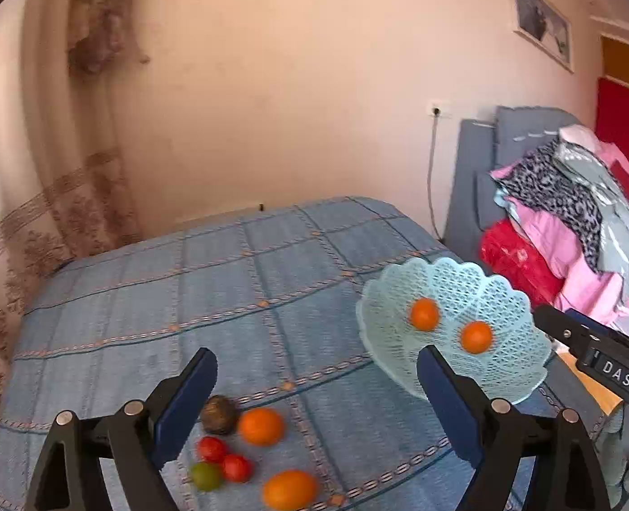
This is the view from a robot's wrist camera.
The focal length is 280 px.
<question>How far off is the point at (358, 233) from whoever took this picture, in meters? Roughly is fine. Number only.</question>
<answer>0.48</answer>
<question>Looking at this photo, what's the depth of the light blue lattice basket, in meters? Roughly is fine. Number only.</question>
<answer>0.28</answer>
<question>is there a dark brown fruit here</question>
<answer>yes</answer>
<question>Between the green tomato and the point at (222, 169), what's closest to the camera?</question>
<answer>green tomato</answer>
